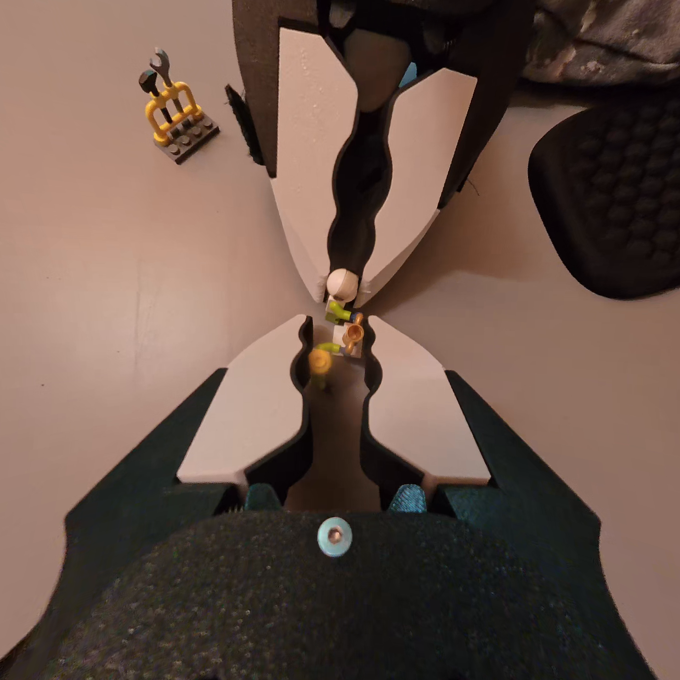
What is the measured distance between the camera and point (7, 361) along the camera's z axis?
132 millimetres

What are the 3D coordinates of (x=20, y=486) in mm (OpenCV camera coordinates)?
(-141, 65, 126)

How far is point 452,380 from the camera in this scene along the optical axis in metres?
0.090

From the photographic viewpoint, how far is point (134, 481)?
0.060 m

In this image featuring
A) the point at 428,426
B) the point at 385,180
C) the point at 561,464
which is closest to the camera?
the point at 428,426

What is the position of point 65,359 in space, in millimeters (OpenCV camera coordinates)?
(-130, 9, 136)

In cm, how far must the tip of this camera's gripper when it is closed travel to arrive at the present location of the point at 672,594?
24.4

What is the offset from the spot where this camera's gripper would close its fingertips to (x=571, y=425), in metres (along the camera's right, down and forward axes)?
(0.137, 0.060, 0.024)

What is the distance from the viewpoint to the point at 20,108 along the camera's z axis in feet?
0.490

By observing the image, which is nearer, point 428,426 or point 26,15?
point 428,426

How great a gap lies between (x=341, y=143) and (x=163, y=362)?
126 millimetres

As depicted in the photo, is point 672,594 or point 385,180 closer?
point 385,180

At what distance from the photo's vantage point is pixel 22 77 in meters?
0.152

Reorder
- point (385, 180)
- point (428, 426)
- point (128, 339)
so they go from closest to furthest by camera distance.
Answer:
point (428, 426)
point (385, 180)
point (128, 339)

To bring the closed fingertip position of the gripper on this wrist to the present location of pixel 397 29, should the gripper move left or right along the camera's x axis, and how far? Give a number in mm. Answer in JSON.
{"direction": "right", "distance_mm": 21}

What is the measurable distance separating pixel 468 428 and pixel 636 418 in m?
0.180

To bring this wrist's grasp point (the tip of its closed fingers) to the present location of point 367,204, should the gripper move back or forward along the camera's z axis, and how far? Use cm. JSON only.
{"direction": "forward", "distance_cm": 2.6}

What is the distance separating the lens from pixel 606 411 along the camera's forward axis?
0.172 metres

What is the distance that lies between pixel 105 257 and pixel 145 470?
133 millimetres

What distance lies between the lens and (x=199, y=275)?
151 mm

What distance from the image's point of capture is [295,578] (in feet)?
0.145

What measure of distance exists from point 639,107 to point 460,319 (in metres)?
0.186

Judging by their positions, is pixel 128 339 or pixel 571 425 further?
pixel 571 425

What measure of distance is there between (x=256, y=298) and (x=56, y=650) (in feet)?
0.430

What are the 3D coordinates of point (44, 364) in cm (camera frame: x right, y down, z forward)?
(-13.9, 1.2, 13.4)

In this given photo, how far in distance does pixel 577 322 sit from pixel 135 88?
29.4 centimetres

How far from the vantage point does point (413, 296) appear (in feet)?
0.545
